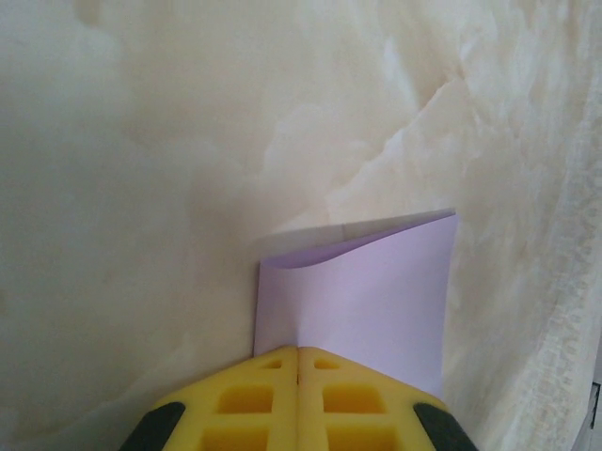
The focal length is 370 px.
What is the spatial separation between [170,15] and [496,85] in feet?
0.46

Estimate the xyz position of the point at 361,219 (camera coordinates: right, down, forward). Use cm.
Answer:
(1.9, -0.3, 10.5)

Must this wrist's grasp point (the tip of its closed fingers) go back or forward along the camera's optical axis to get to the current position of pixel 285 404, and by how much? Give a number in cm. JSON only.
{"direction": "back", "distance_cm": 3.0}

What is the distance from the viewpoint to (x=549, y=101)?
20.3 centimetres

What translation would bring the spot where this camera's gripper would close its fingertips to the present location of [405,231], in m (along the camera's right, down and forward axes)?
(0.035, -0.033, 0.026)

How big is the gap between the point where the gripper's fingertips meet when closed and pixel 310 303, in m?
0.01

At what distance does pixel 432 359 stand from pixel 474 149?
8.7 centimetres

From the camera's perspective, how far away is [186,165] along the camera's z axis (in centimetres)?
6.8

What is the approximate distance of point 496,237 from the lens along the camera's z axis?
0.18 metres

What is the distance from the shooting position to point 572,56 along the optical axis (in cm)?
21.9

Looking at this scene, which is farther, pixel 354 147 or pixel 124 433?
pixel 354 147

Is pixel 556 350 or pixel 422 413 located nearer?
pixel 422 413

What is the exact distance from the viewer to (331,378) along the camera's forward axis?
0.07 metres

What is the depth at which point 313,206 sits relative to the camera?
0.09m

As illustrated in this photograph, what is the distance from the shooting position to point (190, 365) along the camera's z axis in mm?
75

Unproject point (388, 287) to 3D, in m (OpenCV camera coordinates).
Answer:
(0.030, 0.019, 0.120)

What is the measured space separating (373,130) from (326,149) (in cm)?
2.0

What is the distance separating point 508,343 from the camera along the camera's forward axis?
0.22m

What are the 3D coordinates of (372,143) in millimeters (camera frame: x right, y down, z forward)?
(22, -24, 103)

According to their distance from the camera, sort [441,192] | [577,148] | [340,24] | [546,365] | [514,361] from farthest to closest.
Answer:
[546,365] → [577,148] → [514,361] → [441,192] → [340,24]

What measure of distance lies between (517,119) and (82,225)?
190 millimetres

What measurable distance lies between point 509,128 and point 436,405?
15.0cm

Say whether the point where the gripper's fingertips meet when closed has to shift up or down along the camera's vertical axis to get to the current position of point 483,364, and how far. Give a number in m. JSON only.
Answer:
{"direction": "down", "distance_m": 0.038}

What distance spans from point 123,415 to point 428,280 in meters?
0.11

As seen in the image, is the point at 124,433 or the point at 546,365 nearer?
the point at 124,433

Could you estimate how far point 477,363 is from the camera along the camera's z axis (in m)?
0.19

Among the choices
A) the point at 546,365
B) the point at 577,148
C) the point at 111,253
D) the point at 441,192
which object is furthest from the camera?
the point at 546,365
